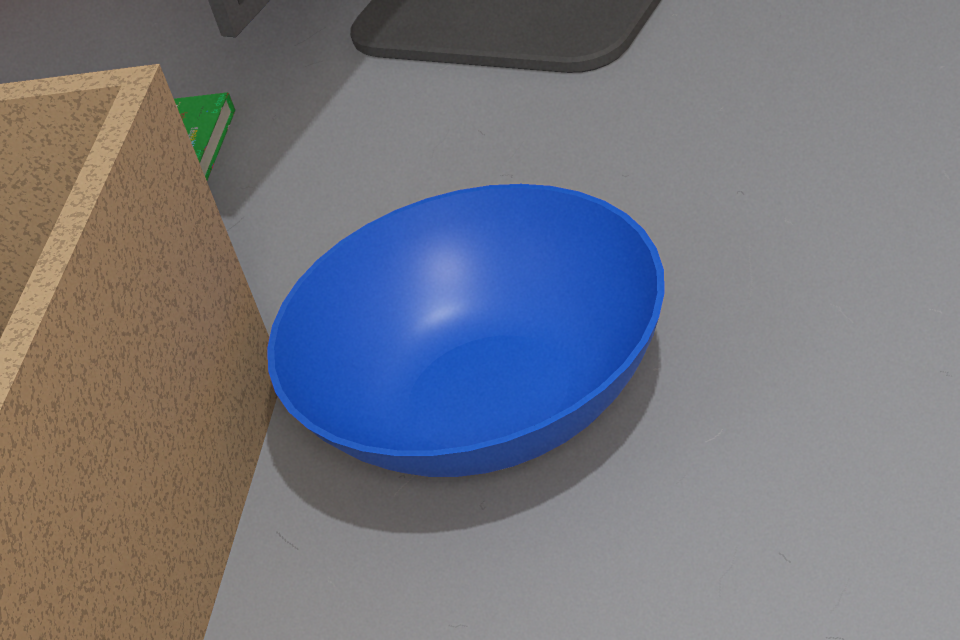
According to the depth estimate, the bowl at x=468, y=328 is 826 millimeters from the camera.
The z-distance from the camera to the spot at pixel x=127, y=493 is 672 millimeters.
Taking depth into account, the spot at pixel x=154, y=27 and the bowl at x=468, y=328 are 391 millimeters apart.
